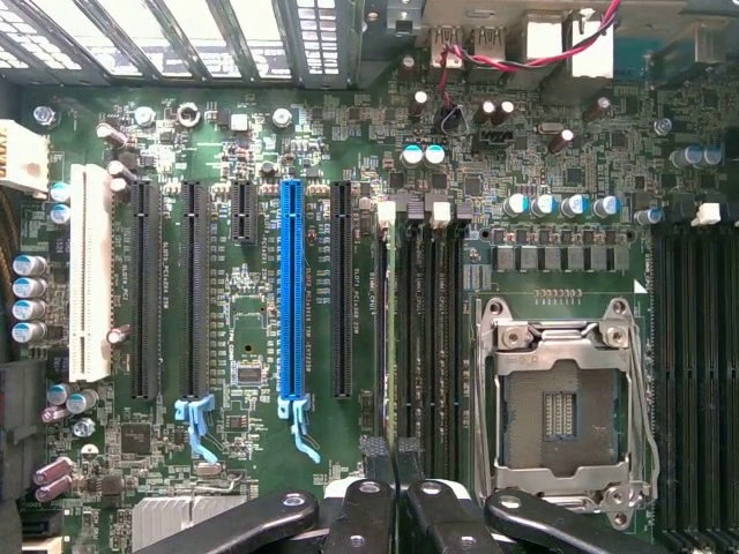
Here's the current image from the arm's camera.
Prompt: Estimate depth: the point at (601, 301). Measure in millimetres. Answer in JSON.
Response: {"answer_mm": 202}

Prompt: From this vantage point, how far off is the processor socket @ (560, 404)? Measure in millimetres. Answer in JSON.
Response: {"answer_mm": 197}

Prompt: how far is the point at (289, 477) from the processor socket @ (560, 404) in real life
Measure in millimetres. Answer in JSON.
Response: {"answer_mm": 122}

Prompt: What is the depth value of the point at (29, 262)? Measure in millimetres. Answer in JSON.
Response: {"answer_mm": 184}

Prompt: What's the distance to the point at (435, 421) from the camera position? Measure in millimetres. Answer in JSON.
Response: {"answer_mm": 194}

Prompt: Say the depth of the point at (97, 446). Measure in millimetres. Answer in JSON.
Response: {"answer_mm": 190}

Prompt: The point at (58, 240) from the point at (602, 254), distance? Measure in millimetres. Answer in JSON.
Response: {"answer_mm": 234}

